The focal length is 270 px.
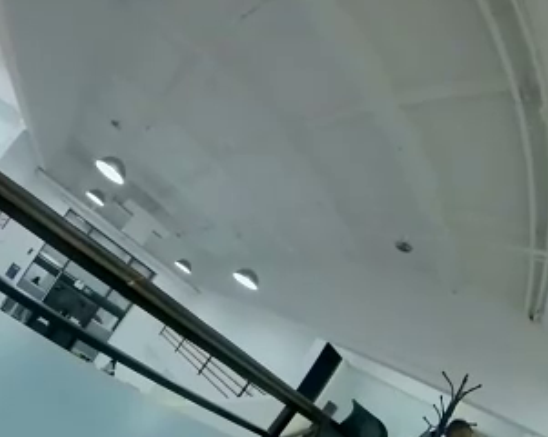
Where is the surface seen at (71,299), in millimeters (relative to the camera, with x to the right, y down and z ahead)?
(-4992, 1862, 5424)

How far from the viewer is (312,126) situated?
130.26 inches

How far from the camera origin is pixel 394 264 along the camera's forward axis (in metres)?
3.89

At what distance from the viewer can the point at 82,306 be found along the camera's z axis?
5.59m

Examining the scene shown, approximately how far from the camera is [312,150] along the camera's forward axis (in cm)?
352.4

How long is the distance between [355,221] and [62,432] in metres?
3.91

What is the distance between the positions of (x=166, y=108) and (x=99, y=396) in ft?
12.84

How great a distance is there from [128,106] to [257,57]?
2.05 meters

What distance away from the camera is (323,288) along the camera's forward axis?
4.72m

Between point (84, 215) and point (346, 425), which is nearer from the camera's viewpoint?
point (346, 425)

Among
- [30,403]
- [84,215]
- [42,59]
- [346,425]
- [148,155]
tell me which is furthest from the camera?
[84,215]

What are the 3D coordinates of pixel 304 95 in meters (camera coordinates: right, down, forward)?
(0.367, -1.279, 3.068)

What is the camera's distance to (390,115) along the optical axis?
288.3 cm

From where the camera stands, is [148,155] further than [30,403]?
Yes

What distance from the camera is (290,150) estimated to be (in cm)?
362.9

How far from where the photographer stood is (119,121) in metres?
3.95

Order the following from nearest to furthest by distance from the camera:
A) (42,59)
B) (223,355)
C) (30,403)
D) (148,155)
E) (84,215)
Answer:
(30,403), (223,355), (42,59), (148,155), (84,215)

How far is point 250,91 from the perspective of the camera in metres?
3.22

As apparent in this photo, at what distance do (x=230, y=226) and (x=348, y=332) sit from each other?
2.72 m

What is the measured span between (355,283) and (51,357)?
4365mm

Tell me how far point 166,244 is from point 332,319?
397.9cm

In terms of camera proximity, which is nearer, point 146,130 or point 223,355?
point 223,355

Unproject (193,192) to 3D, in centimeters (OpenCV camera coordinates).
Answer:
(-137.3, -50.6, 487.5)
